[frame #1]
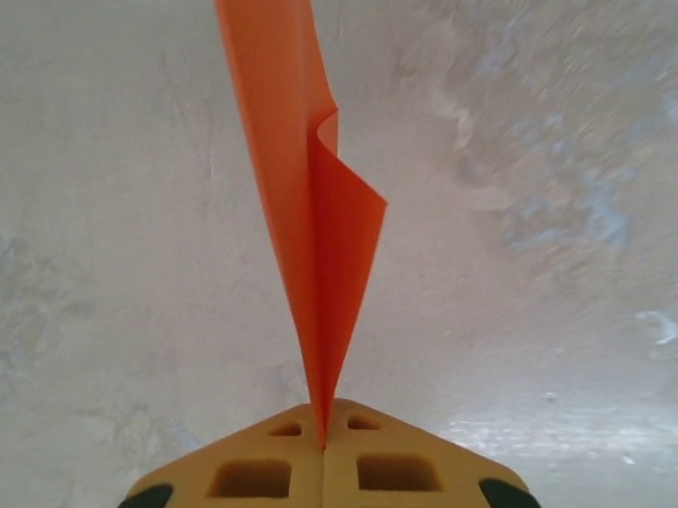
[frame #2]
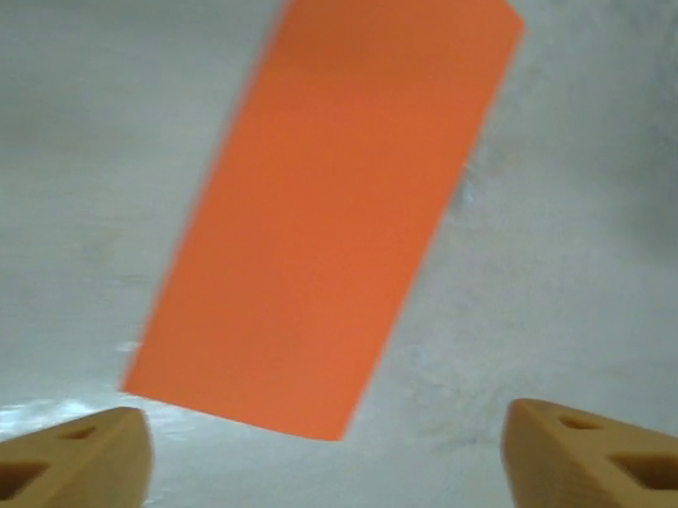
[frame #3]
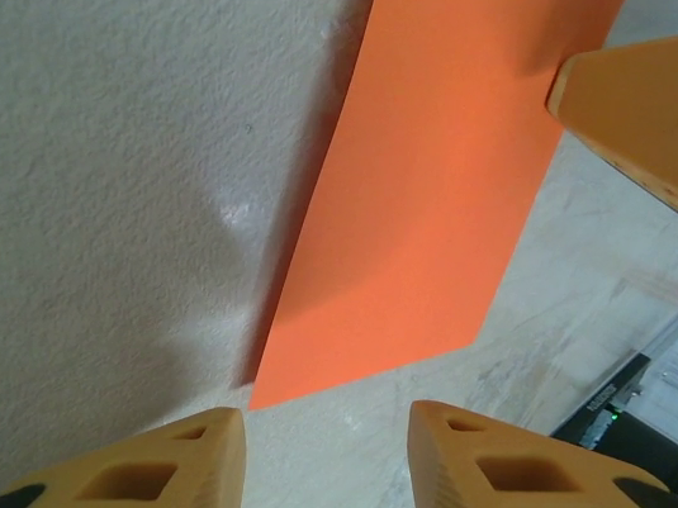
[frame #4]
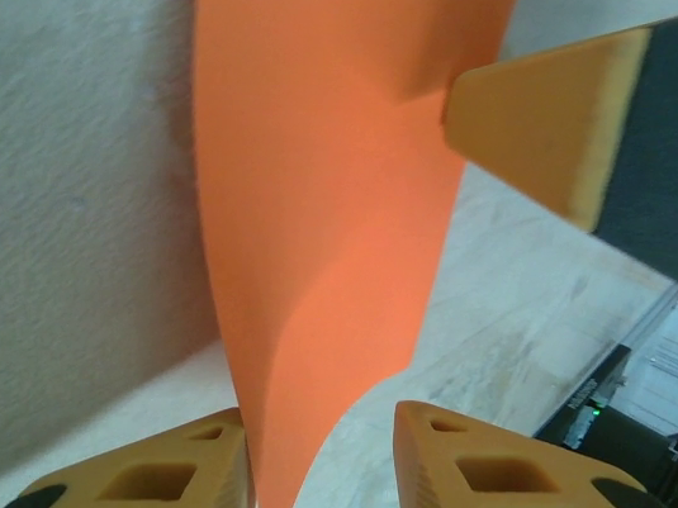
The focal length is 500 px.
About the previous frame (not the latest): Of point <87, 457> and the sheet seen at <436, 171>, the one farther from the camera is the sheet seen at <436, 171>.
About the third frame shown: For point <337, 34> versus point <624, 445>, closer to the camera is point <337, 34>.
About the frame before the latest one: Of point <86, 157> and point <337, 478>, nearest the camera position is point <86, 157>.
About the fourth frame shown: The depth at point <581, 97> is 88 mm.
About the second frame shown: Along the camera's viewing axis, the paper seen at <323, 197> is 192 mm out.
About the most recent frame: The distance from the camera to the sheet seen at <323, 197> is 113 mm.
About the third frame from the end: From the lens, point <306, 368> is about 206 mm away.
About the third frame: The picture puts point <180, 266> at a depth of 83 mm.
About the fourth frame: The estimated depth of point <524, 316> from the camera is 245 mm.
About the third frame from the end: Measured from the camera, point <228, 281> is 182 mm away.
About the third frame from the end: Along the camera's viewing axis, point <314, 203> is 191 mm out.
